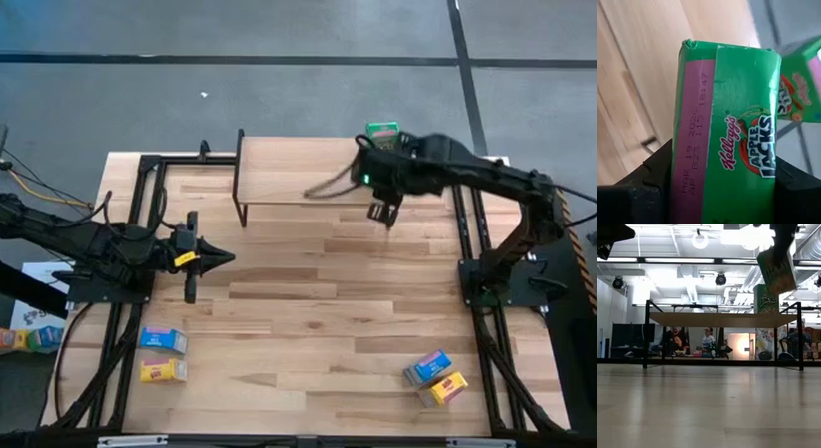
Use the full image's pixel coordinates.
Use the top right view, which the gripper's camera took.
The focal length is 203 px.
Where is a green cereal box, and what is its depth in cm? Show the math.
Pixel: (727, 124)
Endpoints: (673, 131), (775, 136)
Span in pixels = √((775 − 673)² + (136 − 131)²) = 102 px
Real span ≈ 3.5 cm
Depth = focal length × real span ÷ span in pixels = 203 × 3.5 ÷ 102 = 7.0 cm
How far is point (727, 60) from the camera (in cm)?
7.1
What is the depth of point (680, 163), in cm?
6.9
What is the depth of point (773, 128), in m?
0.068
